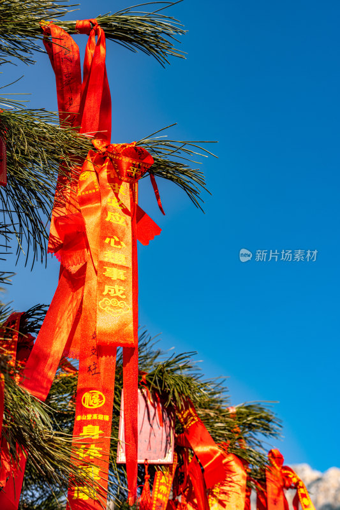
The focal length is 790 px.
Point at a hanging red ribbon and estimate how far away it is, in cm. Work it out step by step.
Pixel: (202, 444)
Edge pixels: (184, 403), (219, 482)
Apparent size = √((219 − 184)² + (482 − 403)²) = 86 px
Physical size ≈ 19.8 cm
Distance = focal length × physical size ÷ apparent size = 790 × 19.8 ÷ 86 = 181.9 cm
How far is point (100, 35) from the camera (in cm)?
163.3
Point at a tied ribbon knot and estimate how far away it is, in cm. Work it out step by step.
Pixel: (125, 159)
Edge pixels: (92, 140), (147, 171)
Apparent size = √((147 − 92)² + (171 − 140)²) = 63 px
Physical size ≈ 12.0 cm
Distance = focal length × physical size ÷ apparent size = 790 × 12.0 ÷ 63 = 150.5 cm
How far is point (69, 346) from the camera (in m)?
1.479
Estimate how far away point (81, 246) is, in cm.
150.0
